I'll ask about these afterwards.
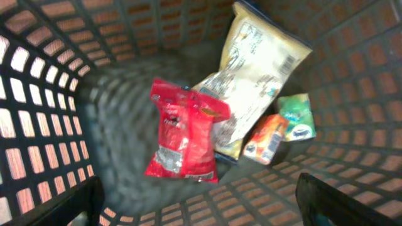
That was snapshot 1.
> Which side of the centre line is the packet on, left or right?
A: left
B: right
B
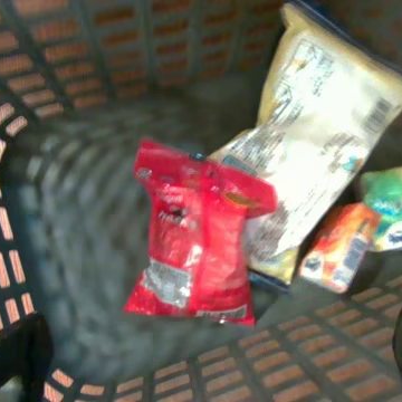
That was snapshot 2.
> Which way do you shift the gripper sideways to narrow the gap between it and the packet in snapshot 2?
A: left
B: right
B
